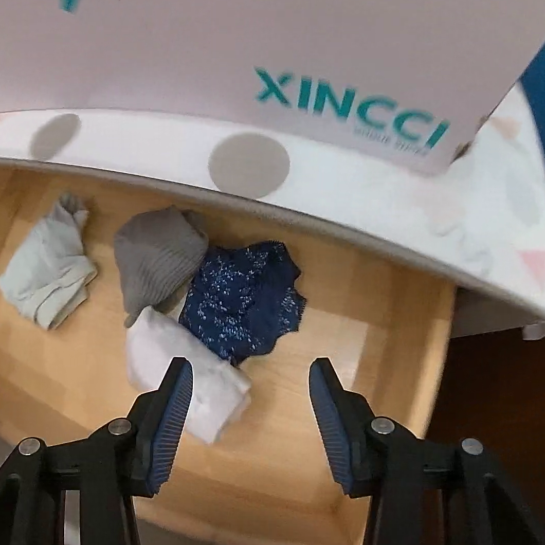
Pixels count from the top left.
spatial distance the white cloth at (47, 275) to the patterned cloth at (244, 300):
17.1 cm
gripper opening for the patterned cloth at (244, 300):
8.4 cm
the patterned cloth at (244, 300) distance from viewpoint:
22.2 cm
